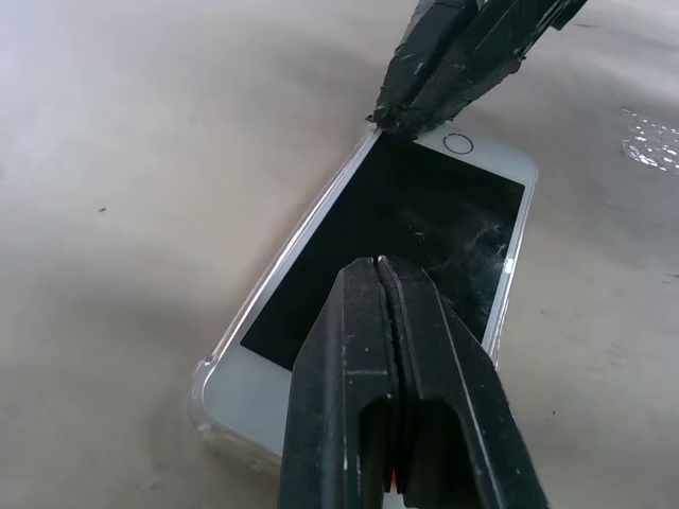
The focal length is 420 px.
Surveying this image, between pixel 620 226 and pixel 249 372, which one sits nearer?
pixel 249 372

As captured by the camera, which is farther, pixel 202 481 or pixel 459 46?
pixel 459 46

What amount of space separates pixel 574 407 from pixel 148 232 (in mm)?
121

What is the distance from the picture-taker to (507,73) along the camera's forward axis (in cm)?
11.9

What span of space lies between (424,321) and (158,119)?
12.1cm

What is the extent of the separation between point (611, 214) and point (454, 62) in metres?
0.085

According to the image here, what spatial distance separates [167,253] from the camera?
0.365 ft

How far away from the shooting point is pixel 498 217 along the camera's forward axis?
133 mm

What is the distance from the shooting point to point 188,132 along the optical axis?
14.1cm

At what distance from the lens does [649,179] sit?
168 millimetres

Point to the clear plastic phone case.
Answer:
(229,408)

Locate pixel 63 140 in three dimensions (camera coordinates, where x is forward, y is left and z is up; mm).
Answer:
(130, 87, 36)

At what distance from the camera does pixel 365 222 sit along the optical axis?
12.3 centimetres

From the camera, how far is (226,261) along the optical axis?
0.113 metres

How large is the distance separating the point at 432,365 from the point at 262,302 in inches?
2.15

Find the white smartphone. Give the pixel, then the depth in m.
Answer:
[408,227], 0.124 m

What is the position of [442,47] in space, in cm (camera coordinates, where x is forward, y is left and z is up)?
(11.3, -2.8, 5.7)

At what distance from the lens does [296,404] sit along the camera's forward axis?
6.0 cm
